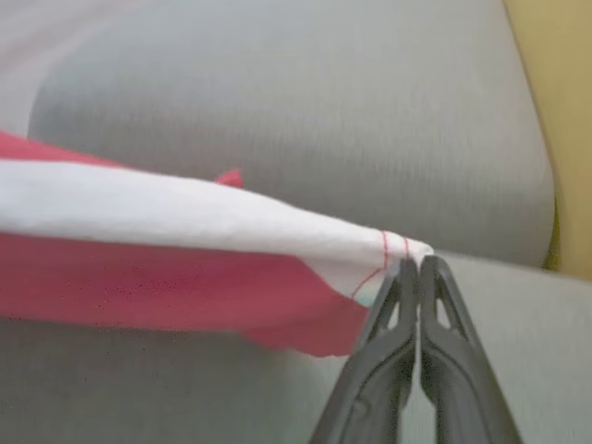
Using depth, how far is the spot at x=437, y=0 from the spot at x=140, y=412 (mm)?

812 mm

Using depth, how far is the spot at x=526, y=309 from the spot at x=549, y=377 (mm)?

55 mm

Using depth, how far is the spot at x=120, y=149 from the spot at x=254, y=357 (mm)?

324 mm

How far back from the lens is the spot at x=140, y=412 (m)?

0.203 m

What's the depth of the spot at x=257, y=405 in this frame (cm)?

20.6 cm

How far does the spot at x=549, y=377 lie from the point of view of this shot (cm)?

22.4 cm

